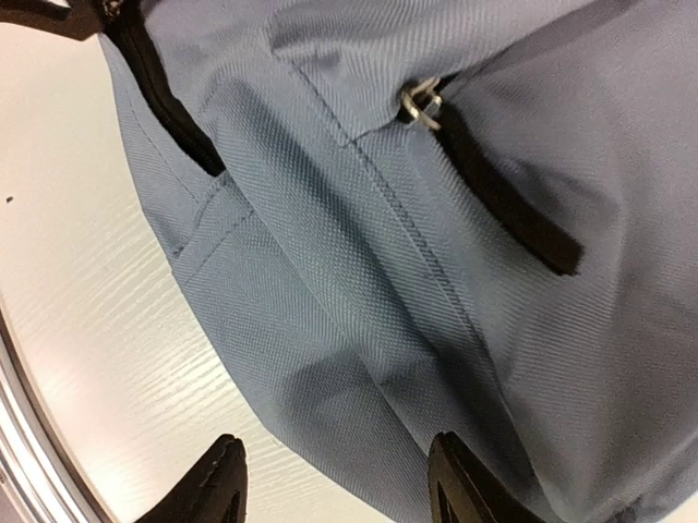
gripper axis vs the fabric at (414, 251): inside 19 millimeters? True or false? False.
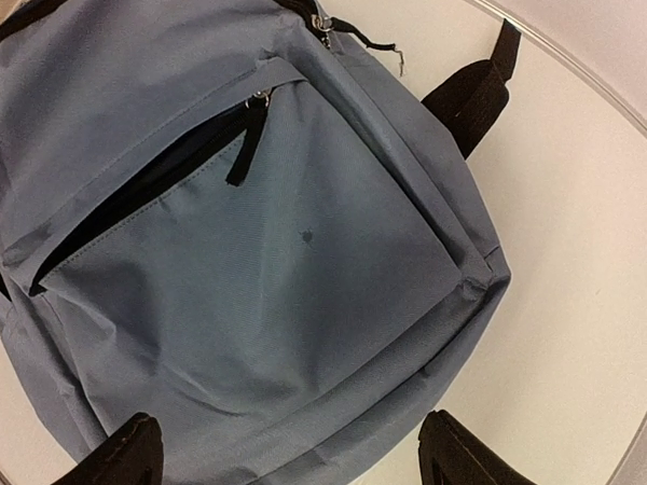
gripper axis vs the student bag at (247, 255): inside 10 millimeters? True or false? False.
